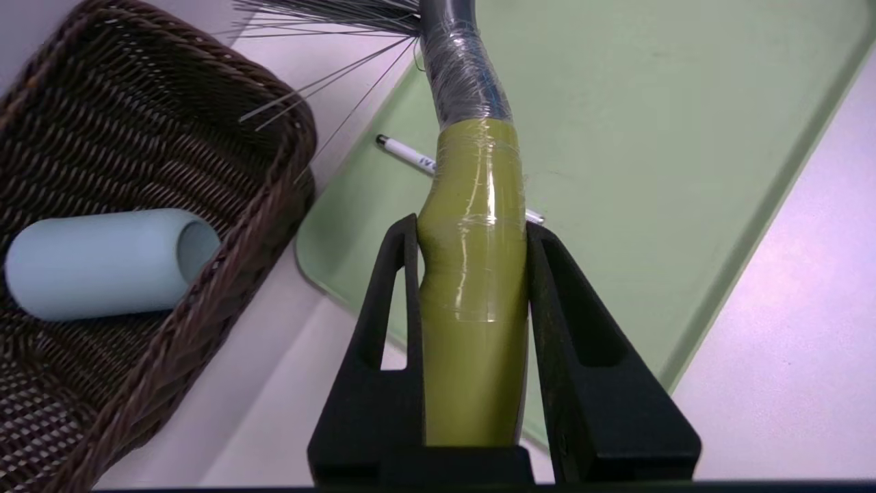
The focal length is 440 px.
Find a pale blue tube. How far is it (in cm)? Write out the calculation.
Pixel: (102, 274)
Endpoints: (108, 213), (117, 315)
Size in pixels = √((117 − 108)² + (315 − 213)²) = 102 px
True size ≈ 6.7 cm
Depth = focal length × true size / size in pixels = 440 × 6.7 / 102 = 28.9 cm
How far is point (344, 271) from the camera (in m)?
0.322
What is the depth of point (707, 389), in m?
0.265
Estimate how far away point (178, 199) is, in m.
0.350
